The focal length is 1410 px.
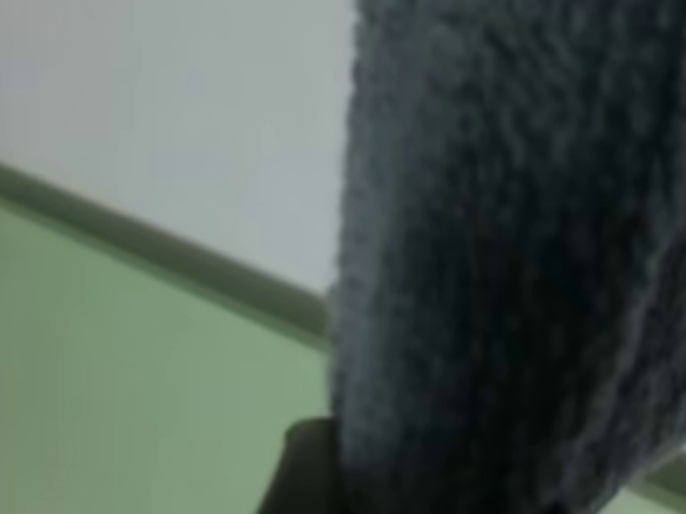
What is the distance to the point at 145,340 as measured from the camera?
0.45 m

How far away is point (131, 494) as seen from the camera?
0.47m

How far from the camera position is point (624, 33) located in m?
0.09

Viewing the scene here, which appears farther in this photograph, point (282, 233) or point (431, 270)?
point (282, 233)

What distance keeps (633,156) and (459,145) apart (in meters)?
0.01

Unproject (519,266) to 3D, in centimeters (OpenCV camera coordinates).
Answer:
(1.1, 0.1, 8.9)

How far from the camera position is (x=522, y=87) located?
0.286 ft

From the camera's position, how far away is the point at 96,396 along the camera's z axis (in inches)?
18.63

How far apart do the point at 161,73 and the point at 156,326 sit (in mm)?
81

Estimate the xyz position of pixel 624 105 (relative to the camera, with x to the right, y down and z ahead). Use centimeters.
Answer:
(1.7, -0.9, 8.7)

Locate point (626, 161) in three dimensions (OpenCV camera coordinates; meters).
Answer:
(0.018, -0.006, 0.089)

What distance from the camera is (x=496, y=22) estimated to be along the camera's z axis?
0.287 feet

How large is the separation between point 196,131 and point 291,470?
305mm

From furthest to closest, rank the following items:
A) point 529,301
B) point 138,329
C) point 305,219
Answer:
point 138,329
point 305,219
point 529,301

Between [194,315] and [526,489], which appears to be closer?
[526,489]

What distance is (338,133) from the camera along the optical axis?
1.220 feet

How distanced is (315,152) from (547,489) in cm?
28.8

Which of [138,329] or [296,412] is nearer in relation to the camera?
[296,412]

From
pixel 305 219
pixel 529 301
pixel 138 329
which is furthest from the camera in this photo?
pixel 138 329

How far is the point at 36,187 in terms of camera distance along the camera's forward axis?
47.1cm

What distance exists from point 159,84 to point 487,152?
337 millimetres

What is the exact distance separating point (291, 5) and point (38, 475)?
0.727 ft

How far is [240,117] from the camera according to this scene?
1.301 feet
